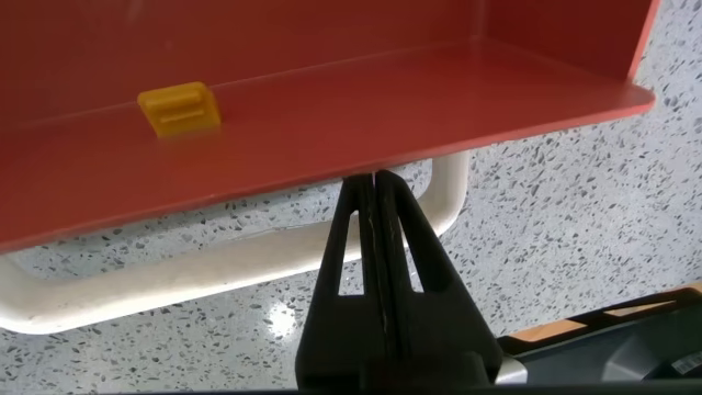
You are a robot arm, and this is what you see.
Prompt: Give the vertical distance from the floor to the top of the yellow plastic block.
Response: 3.8cm

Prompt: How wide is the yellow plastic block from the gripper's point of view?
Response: 1.1cm

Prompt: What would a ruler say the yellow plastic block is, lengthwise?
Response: 1.5cm

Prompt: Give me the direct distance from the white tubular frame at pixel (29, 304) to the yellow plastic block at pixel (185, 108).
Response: 8.2cm

